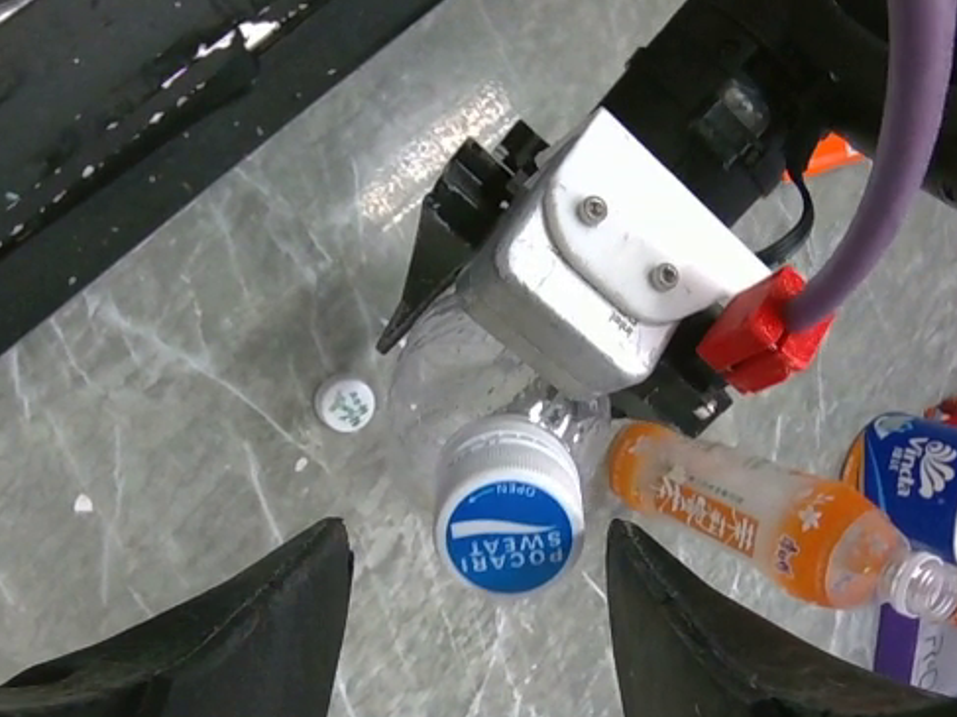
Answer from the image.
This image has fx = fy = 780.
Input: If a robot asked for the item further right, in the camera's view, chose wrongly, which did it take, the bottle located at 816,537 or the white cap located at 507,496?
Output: The white cap.
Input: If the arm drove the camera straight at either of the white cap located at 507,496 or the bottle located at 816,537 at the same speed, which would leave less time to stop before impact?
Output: The white cap.
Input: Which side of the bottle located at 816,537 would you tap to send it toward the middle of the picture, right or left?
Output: Right.
